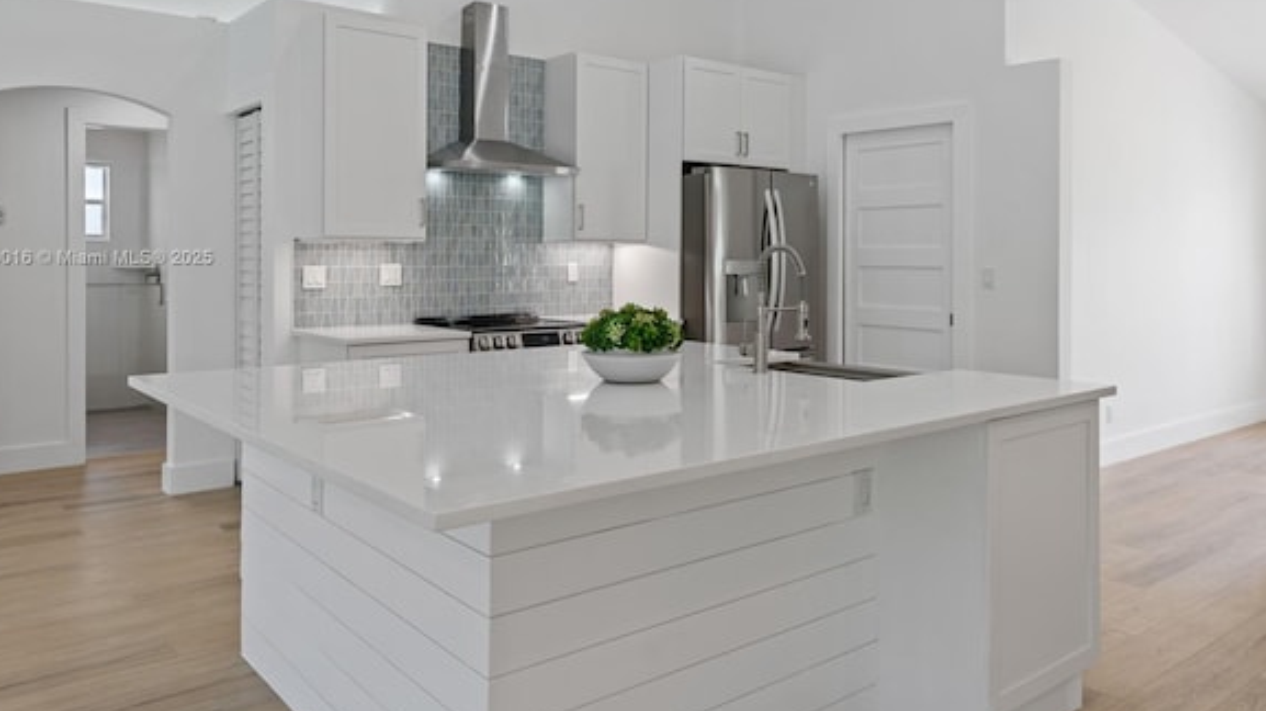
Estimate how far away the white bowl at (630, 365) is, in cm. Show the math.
Endpoints: (583, 359), (679, 360)
Physical span ~ 26.1 cm
Span in pixels = sqrt((679 - 583)**2 + (360 - 359)**2) = 96 px
Focal length ~ 980 px
Distance = focal length * physical span / span in pixels = 980 * 26.1 / 96 = 266.4 cm
